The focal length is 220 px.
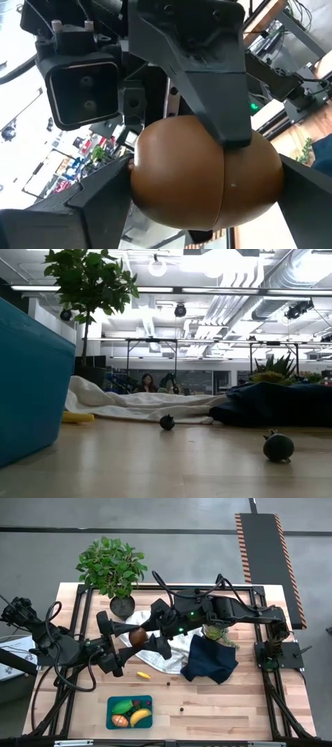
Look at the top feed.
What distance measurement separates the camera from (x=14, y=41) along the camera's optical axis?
2.892 metres

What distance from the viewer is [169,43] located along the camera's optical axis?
0.334ft

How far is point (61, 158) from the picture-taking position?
14.904ft

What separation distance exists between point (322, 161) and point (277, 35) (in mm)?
2580

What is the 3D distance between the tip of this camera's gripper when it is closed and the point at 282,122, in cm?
71.8

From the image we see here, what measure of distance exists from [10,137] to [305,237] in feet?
17.014

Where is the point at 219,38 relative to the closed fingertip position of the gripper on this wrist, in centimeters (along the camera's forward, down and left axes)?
(0.1, -6.2, -0.6)

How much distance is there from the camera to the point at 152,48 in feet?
0.367

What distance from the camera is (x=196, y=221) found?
0.082 metres

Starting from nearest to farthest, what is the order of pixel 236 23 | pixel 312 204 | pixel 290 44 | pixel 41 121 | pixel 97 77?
pixel 312 204 → pixel 236 23 → pixel 97 77 → pixel 290 44 → pixel 41 121

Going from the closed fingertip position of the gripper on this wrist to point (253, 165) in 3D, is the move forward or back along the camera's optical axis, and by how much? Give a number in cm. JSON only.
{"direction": "back", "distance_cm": 2.8}

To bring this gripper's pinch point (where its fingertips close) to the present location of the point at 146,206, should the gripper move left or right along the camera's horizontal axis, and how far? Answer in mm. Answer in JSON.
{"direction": "left", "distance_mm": 28}

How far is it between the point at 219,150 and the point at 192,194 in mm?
18

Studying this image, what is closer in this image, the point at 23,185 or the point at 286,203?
the point at 286,203

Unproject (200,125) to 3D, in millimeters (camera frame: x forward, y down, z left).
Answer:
(86, 0, -14)

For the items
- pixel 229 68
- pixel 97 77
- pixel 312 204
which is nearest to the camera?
pixel 312 204

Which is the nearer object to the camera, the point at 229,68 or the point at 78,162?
the point at 229,68

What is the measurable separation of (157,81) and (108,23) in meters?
0.070

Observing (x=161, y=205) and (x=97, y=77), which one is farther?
(x=97, y=77)

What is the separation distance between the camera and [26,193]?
166.19 inches

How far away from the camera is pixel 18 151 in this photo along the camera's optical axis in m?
4.376

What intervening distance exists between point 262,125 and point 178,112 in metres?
0.736

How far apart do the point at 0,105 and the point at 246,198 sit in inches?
183.87

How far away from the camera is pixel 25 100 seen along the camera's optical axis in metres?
4.058

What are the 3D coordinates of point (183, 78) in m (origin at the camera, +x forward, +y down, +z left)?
(0.092, -0.019, -0.007)

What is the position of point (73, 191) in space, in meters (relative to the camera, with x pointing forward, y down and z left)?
(0.070, 0.020, 0.028)

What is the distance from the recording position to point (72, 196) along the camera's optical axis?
2.60 inches
